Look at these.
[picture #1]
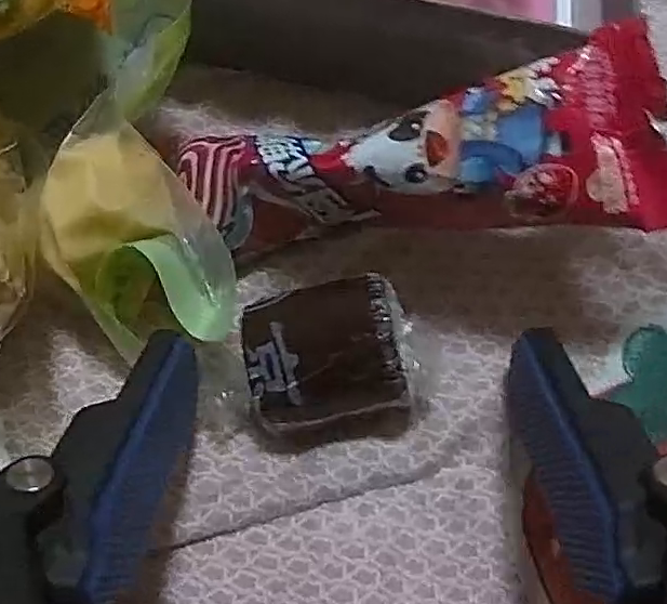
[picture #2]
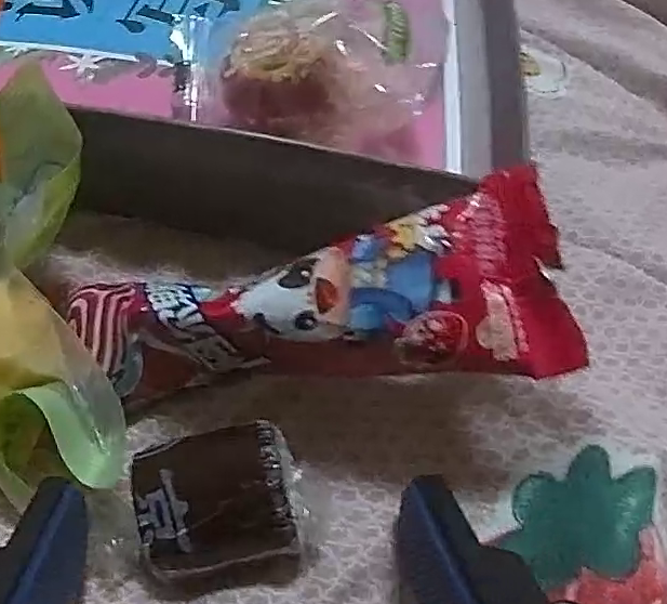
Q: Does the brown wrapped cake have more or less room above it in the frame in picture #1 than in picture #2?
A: Less.
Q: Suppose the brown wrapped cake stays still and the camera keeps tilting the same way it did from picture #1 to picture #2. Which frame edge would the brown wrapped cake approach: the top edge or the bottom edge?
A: The bottom edge.
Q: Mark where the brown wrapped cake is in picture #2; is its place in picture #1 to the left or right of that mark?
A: Right.
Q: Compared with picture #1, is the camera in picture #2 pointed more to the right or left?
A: Right.
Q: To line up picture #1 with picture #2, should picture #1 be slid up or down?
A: Down.
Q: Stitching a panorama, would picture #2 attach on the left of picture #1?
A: No.
